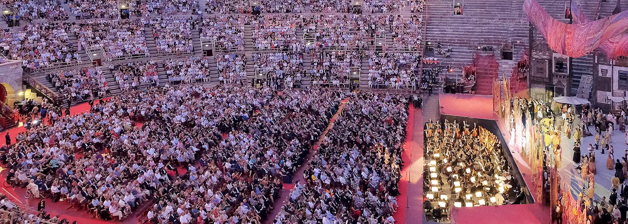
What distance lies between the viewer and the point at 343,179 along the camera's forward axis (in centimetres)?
1799

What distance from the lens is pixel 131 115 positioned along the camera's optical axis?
27784 millimetres

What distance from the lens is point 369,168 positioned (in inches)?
745

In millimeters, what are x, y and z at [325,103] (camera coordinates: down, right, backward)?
(-441, 589, -29939)

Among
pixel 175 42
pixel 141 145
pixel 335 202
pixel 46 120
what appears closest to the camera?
pixel 335 202

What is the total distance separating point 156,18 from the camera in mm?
44239

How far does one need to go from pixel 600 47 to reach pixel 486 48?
15.8 meters

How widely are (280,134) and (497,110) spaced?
36.2 feet

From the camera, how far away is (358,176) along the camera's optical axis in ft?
60.2

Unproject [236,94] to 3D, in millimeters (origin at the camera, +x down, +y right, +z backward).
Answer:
(-916, -4097, -30965)

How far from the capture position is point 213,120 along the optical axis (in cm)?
2617

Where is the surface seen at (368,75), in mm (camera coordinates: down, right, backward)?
(-2377, 3568, -37951)

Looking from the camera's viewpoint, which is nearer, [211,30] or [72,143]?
[72,143]

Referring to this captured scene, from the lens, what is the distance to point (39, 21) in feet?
132

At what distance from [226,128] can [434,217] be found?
11607mm

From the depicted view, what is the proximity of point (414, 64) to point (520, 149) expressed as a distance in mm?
17201

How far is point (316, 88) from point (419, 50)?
336 inches

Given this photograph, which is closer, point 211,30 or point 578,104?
point 578,104

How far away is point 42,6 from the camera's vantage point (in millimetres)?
42167

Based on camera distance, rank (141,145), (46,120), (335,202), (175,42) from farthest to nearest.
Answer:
(175,42) > (46,120) > (141,145) > (335,202)

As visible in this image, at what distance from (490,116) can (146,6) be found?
29.1 m

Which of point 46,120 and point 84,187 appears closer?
point 84,187

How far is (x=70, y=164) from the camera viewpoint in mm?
19997
